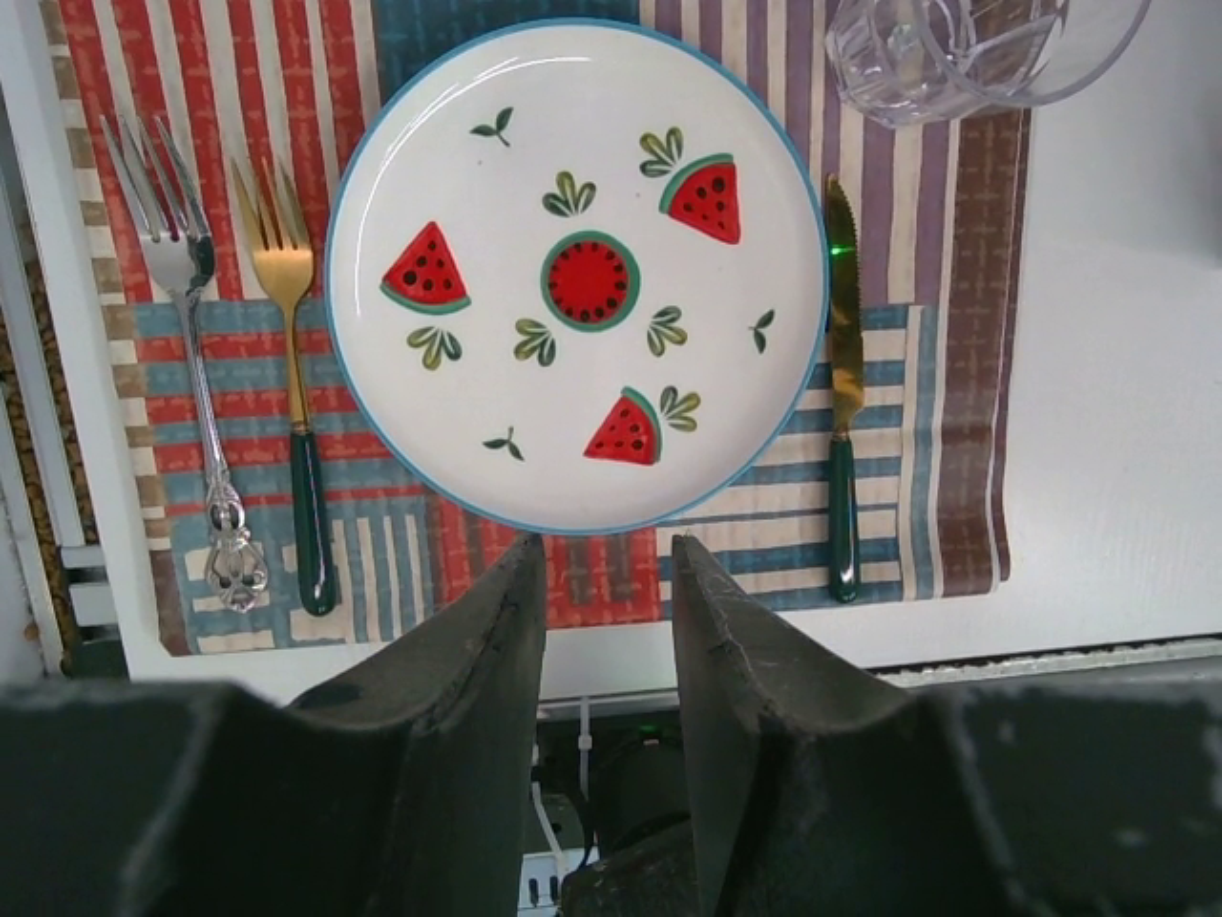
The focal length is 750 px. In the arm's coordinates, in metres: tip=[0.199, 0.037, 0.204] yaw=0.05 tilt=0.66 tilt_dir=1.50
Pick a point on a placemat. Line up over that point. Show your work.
Placemat: at (287, 77)
Going straight down, the gripper lands at: (570, 410)
Gap right in the image ≈ -0.109 m
Gap up in the image ≈ 0.136 m
Image right, in the arm's axes = (cos(yaw), sin(yaw)) = (cos(0.05), sin(0.05)) = (0.999, 0.050)
Image up, in the arm's axes = (-sin(yaw), cos(yaw)) = (-0.050, 0.999)
Move = gap right × image right + gap up × image up = -0.109 × (0.999, 0.050) + 0.136 × (-0.050, 0.999) = (-0.116, 0.130) m
Target = tip + move = (0.199, 0.037) + (-0.116, 0.130) = (0.083, 0.167) m
Distance to move = √((-0.116)² + 0.130²) = 0.174 m
Lined up before moving (within 0.02 m)? 0.174 ≥ 0.02, so no
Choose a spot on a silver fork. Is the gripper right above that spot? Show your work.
Silver fork: at (176, 239)
Going straight down, the gripper lands at: (570, 410)
Gap right in the image ≈ -0.158 m
Gap up in the image ≈ 0.074 m
Image right, in the arm's axes = (cos(yaw), sin(yaw)) = (cos(0.05), sin(0.05)) = (0.999, 0.050)
Image up, in the arm's axes = (-sin(yaw), cos(yaw)) = (-0.050, 0.999)
Move = gap right × image right + gap up × image up = -0.158 × (0.999, 0.050) + 0.074 × (-0.050, 0.999) = (-0.162, 0.066) m
Target = tip + move = (0.199, 0.037) + (-0.162, 0.066) = (0.037, 0.103) m
Distance to move = √((-0.162)² + 0.066²) = 0.175 m
Lined up (within 0.02 m)? 0.175 ≥ 0.02, so no
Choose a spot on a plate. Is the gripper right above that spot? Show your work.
Plate: at (579, 253)
Going straight down, the gripper lands at: (570, 410)
Gap right in the image ≈ 0.004 m
Gap up in the image ≈ 0.068 m
Image right, in the arm's axes = (cos(yaw), sin(yaw)) = (cos(0.05), sin(0.05)) = (0.999, 0.050)
Image up, in the arm's axes = (-sin(yaw), cos(yaw)) = (-0.050, 0.999)
Move = gap right × image right + gap up × image up = 0.004 × (0.999, 0.050) + 0.068 × (-0.050, 0.999) = (0.001, 0.068) m
Target = tip + move = (0.199, 0.037) + (0.001, 0.068) = (0.200, 0.105) m
Distance to move = √(0.001² + 0.068²) = 0.068 m
Lined up (within 0.02 m)? 0.068 ≥ 0.02, so no
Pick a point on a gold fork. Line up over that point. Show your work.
Gold fork: at (277, 237)
Going straight down, the gripper lands at: (570, 410)
Gap right in the image ≈ -0.118 m
Gap up in the image ≈ 0.074 m
Image right, in the arm's axes = (cos(yaw), sin(yaw)) = (cos(0.05), sin(0.05)) = (0.999, 0.050)
Image up, in the arm's axes = (-sin(yaw), cos(yaw)) = (-0.050, 0.999)
Move = gap right × image right + gap up × image up = -0.118 × (0.999, 0.050) + 0.074 × (-0.050, 0.999) = (-0.122, 0.068) m
Target = tip + move = (0.199, 0.037) + (-0.122, 0.068) = (0.077, 0.105) m
Distance to move = √((-0.122)² + 0.068²) = 0.140 m
Lined up before moving (within 0.02 m)? 0.140 ≥ 0.02, so no
